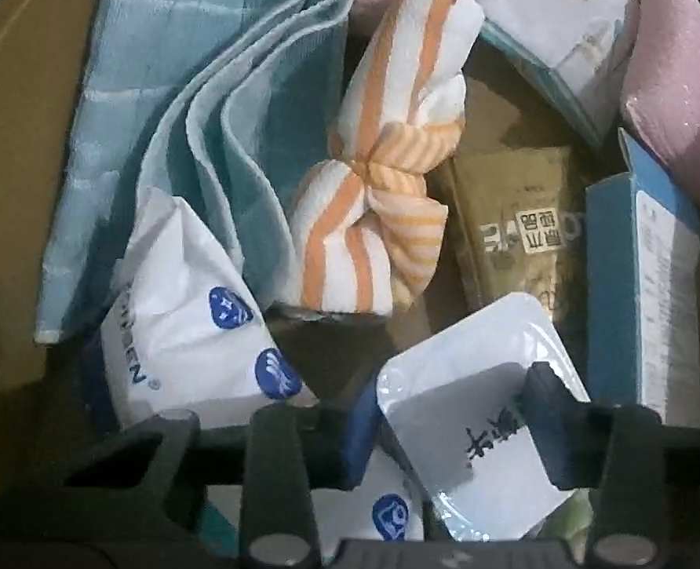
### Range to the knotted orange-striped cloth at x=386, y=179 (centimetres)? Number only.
19.5

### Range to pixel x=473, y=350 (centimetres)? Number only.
15.4

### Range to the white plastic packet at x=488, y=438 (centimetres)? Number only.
15.1

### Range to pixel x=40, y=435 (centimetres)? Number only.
18.7

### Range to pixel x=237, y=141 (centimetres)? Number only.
18.1

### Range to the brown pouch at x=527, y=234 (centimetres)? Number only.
21.4

